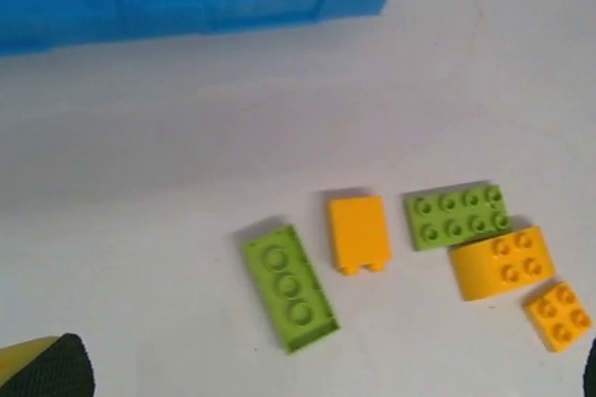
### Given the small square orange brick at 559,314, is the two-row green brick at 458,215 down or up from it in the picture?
up

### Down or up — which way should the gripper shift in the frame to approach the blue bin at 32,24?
up

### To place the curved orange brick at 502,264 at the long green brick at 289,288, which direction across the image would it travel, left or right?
left

